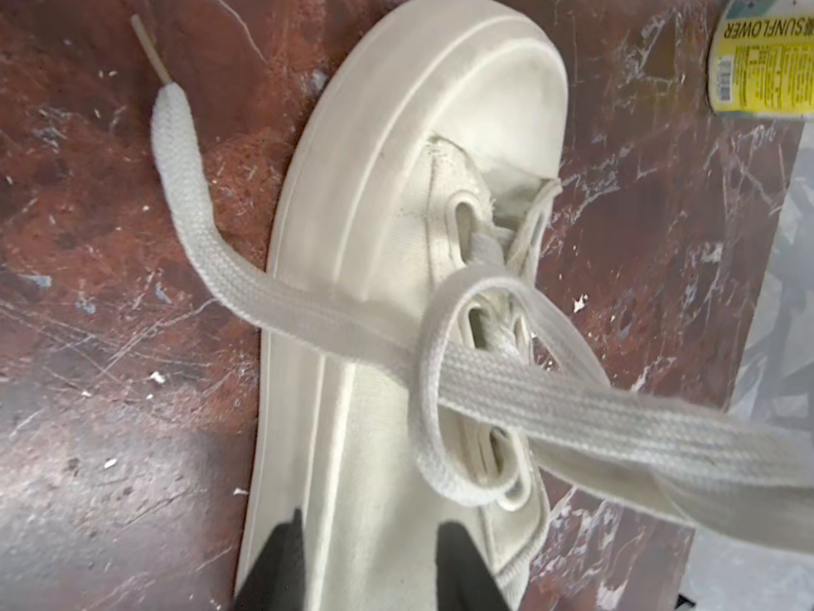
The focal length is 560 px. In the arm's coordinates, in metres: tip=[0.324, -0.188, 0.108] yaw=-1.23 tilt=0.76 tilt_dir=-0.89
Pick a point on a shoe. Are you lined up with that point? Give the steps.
Shoe: pixel (414, 422)
Spot straight below the gripper: (141, 358)
Offset right in the image ≈ 0.041 m
Offset up in the image ≈ -0.004 m
Image right, in the arm's axes = (cos(yaw), sin(yaw)) = (cos(-1.23), sin(-1.23)) = (0.334, -0.942)
Image up, in the arm's axes = (-sin(yaw), cos(yaw)) = (0.942, 0.334)
Move = offset right * image right + offset up * image up = 0.041 * (0.334, -0.942) + (-0.004) * (0.942, 0.334) = (0.010, -0.040) m
Goal = tip + move = (0.324, -0.188) + (0.010, -0.040) = (0.334, -0.228) m
Distance to move = sqrt(0.010^2 + (-0.040)^2) = 0.041 m
Lined up (within 0.02 m)? 0.041 >= 0.02, so no
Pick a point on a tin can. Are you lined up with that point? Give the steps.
Tin can: pixel (796, 53)
Spot straight below the gripper: (141, 358)
Offset right in the image ≈ 0.404 m
Offset up in the image ≈ 0.097 m
Image right, in the arm's axes = (cos(yaw), sin(yaw)) = (cos(-1.23), sin(-1.23)) = (0.334, -0.942)
Image up, in the arm's axes = (-sin(yaw), cos(yaw)) = (0.942, 0.334)
Move = offset right * image right + offset up * image up = 0.404 * (0.334, -0.942) + 0.097 * (0.942, 0.334) = (0.226, -0.348) m
Goal = tip + move = (0.324, -0.188) + (0.226, -0.348) = (0.550, -0.536) m
Distance to move = sqrt(0.226^2 + (-0.348)^2) = 0.415 m
Lined up (within 0.02 m)? 0.415 >= 0.02, so no
